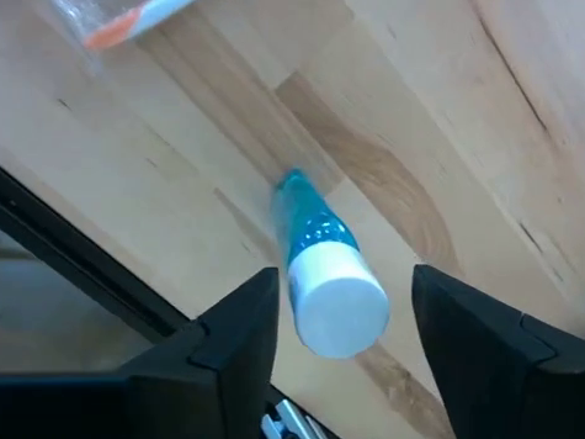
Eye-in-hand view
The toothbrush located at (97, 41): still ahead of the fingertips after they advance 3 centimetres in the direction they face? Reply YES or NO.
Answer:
YES
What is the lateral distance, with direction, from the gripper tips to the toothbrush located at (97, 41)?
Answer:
left: 9.0 centimetres
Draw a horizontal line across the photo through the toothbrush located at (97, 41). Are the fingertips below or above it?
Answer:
below
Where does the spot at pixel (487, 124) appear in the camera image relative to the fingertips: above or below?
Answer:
above
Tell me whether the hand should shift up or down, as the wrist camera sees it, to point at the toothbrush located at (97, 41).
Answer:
up
